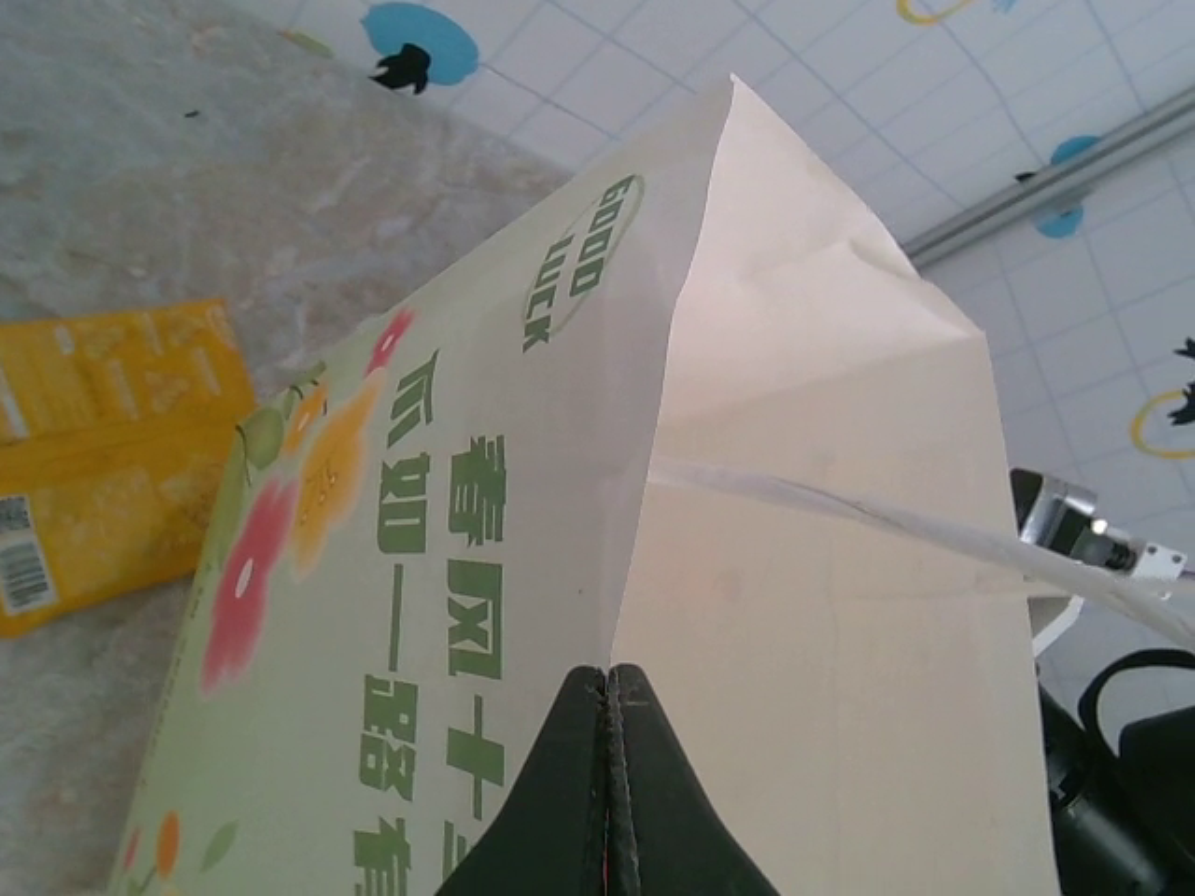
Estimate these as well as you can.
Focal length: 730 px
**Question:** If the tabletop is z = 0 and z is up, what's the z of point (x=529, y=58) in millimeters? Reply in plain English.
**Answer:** Its height is 62 mm.

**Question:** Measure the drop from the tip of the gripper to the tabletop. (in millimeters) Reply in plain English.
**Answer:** The drop is 308 mm.

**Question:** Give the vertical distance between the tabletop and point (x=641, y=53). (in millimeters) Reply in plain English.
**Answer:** It's 116 mm up.

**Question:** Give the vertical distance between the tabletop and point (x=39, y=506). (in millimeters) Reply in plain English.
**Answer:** It's 15 mm up.

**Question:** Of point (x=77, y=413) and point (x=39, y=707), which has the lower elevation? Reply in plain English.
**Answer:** It's point (x=39, y=707).

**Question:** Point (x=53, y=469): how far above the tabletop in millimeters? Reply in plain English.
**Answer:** Its height is 20 mm.

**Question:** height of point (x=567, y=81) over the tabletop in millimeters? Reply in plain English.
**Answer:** It's 61 mm up.

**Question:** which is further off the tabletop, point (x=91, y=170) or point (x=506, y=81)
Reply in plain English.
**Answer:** Point (x=506, y=81) is higher.

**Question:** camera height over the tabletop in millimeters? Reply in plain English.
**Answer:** It's 382 mm up.

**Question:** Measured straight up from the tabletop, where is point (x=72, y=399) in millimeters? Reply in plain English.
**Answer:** Its height is 27 mm.

